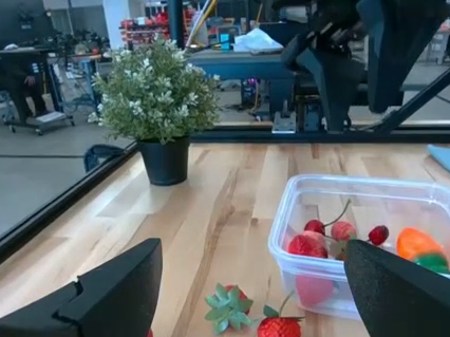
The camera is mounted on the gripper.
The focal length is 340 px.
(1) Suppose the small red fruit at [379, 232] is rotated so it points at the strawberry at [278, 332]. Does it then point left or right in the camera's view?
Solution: left
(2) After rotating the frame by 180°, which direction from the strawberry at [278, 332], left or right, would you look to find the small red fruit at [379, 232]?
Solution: left
